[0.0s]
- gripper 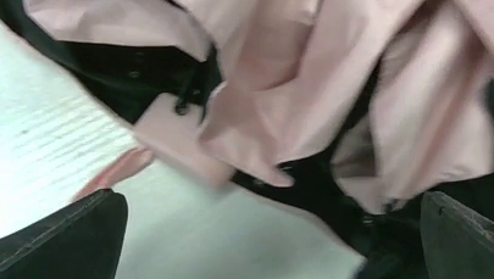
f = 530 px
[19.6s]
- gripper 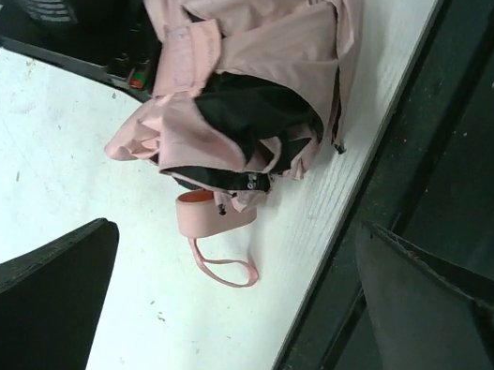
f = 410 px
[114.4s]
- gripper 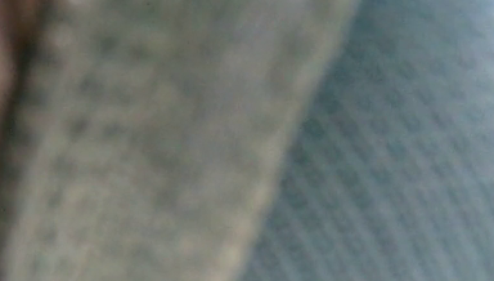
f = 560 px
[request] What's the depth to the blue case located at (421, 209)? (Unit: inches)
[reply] About 2.6 inches.
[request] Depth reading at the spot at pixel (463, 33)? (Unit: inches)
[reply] About 2.8 inches.
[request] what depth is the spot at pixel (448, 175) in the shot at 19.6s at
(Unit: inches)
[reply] About 8.8 inches.
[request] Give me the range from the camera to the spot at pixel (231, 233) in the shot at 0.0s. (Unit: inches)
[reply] About 9.8 inches.
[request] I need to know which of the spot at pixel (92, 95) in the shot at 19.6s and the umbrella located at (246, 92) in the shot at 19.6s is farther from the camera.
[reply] The spot at pixel (92, 95) in the shot at 19.6s.
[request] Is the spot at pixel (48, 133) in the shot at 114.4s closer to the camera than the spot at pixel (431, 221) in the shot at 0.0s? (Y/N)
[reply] Y.
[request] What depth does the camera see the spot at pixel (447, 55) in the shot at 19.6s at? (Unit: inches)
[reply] About 8.6 inches.
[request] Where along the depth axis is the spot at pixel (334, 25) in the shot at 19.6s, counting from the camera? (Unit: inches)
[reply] About 7.9 inches.
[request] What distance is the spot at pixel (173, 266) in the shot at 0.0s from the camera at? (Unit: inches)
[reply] About 9.6 inches.
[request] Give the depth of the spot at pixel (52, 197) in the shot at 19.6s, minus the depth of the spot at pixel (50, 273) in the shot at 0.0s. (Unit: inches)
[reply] 12.4 inches.
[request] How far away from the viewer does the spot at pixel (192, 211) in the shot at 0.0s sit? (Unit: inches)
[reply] About 9.7 inches.
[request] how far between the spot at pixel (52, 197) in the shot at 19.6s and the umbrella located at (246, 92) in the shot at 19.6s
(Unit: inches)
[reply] About 13.1 inches.
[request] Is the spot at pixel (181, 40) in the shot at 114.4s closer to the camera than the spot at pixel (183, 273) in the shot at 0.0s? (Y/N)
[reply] Y.
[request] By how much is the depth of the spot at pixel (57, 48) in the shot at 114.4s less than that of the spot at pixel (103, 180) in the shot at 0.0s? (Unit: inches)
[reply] 7.1 inches.
